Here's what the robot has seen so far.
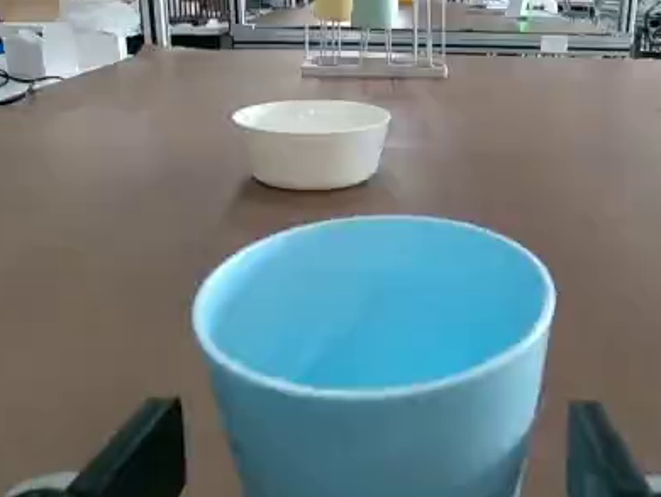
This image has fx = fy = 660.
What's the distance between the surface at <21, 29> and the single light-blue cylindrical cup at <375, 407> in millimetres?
1117
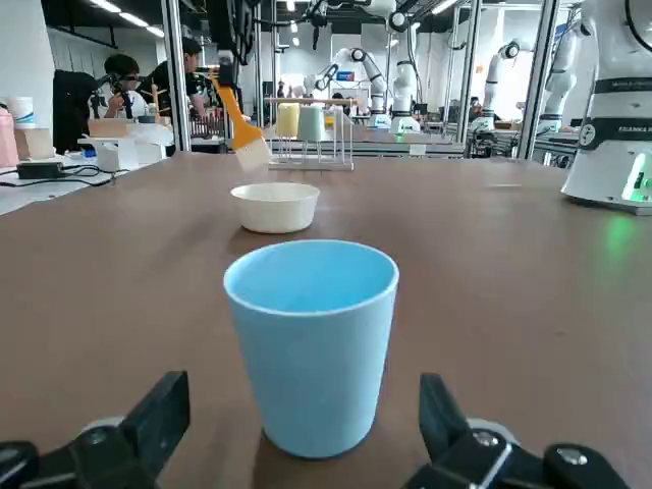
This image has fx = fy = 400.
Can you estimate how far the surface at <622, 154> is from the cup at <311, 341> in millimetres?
723
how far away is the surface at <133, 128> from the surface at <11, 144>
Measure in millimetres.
314
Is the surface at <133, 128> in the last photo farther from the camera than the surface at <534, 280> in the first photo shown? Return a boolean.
true
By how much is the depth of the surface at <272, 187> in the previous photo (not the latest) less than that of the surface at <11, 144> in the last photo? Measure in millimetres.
591
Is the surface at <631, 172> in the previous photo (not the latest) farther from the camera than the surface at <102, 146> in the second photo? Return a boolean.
false
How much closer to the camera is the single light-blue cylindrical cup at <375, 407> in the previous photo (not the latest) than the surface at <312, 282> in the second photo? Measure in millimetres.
99
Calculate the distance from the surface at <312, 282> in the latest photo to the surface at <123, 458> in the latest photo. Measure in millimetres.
136
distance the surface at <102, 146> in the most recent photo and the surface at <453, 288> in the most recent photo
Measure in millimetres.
1016
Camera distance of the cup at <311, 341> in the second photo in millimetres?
155
